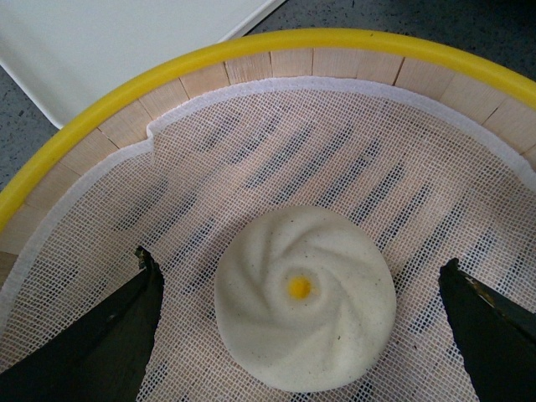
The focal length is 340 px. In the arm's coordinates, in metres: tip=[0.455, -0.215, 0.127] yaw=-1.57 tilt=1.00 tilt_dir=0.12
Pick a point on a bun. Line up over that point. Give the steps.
Bun: at (304, 296)
Spot straight below the gripper: (296, 276)
Gap right in the picture: about 0.003 m
Gap up in the picture: about -0.008 m
Picture right, in the arm's axes = (cos(yaw), sin(yaw)) = (cos(-1.57), sin(-1.57)) = (0.001, -1.000)
Picture up, in the arm's axes = (-sin(yaw), cos(yaw)) = (1.000, 0.001)
Move = gap right * picture right + gap up * picture up = 0.003 * (0.001, -1.000) + (-0.008) * (1.000, 0.001) = (-0.008, -0.003) m
New position = tip + move = (0.455, -0.215) + (-0.008, -0.003) = (0.447, -0.218) m
Length of the move = sqrt((-0.008)^2 + (-0.003)^2) = 0.009 m
Lined up to begin with (within 0.02 m)? 0.009 < 0.02, so yes
